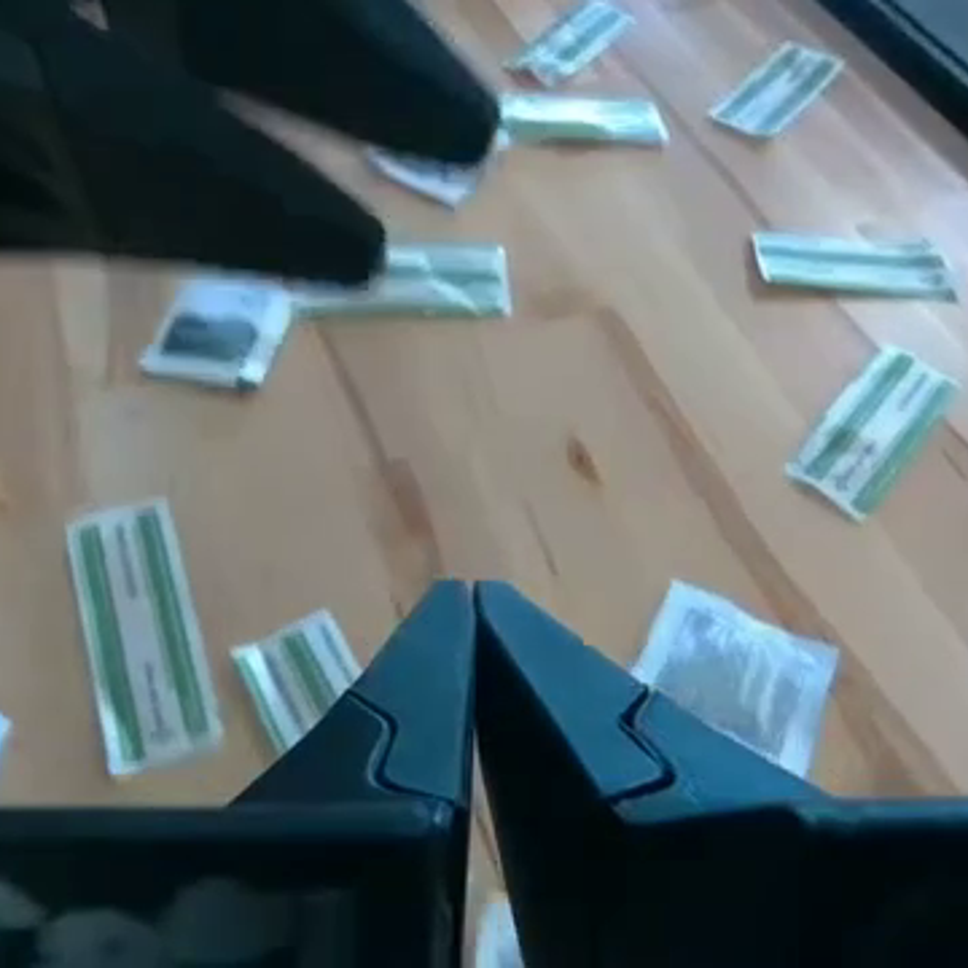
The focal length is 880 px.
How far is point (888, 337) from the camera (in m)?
0.362
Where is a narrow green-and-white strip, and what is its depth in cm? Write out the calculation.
Position in the image: (861, 445)
Edges: (836, 403), (913, 458)
Size in pixels = sqrt((913 - 836)^2 + (458 - 403)^2) = 95 px
True size ≈ 3.4 cm
Depth = focal length * true size / size in pixels = 880 * 3.4 / 95 = 31.5 cm
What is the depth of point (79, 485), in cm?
30.9
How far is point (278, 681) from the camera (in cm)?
27.3
